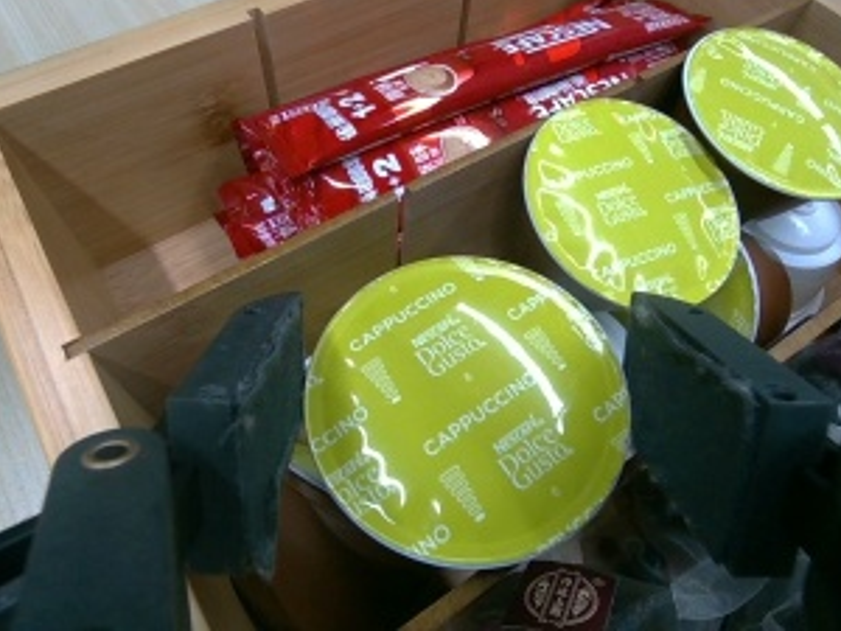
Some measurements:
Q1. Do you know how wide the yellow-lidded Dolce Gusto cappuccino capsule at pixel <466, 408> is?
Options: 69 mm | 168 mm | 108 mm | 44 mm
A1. 44 mm

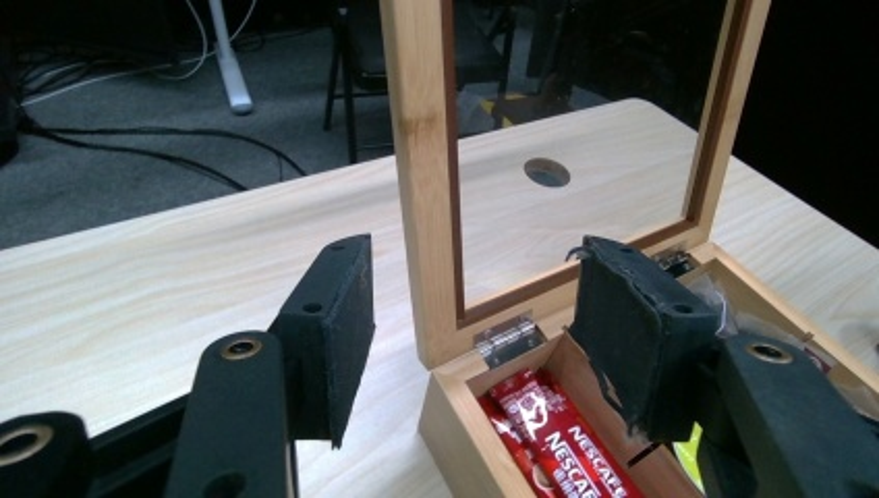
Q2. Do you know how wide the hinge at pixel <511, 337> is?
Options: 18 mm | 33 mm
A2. 18 mm

